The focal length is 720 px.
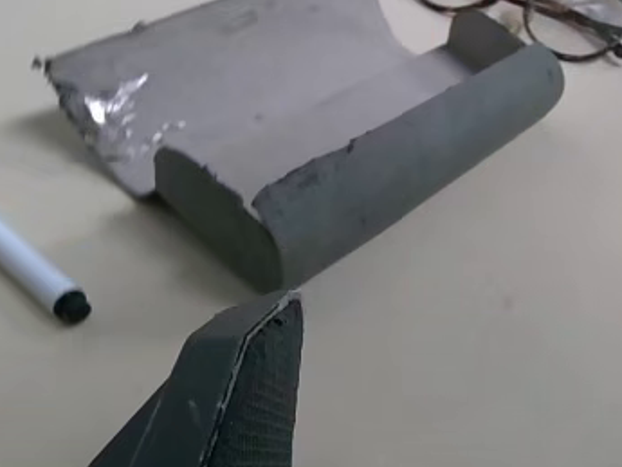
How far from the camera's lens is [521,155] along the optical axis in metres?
0.265

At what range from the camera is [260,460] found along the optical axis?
3.08 inches

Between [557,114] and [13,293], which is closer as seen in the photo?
[13,293]

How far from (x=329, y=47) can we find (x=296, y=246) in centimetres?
13.4

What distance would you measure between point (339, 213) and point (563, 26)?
0.216 m

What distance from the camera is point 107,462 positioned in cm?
6.8

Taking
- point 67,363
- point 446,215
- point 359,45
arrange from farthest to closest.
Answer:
point 359,45 → point 446,215 → point 67,363

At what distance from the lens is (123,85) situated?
256mm

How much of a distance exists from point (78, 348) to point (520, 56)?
0.181 metres

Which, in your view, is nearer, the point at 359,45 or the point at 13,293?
the point at 13,293

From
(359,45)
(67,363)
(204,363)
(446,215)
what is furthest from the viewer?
(359,45)

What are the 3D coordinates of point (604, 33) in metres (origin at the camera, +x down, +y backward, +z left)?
(-0.101, -0.345, -0.147)

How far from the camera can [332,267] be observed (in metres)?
0.215

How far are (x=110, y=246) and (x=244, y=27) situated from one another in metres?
0.114

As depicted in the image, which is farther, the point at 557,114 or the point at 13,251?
the point at 557,114

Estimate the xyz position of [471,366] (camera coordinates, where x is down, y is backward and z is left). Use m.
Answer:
(0.036, -0.187, -0.043)

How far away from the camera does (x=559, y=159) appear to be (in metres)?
0.265

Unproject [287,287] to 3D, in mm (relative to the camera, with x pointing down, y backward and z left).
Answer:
(15, -202, 6)

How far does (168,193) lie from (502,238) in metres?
0.106

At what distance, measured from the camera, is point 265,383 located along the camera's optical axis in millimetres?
83

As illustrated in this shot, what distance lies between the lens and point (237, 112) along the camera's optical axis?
0.270 m

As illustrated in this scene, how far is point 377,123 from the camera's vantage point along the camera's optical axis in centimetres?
26.4
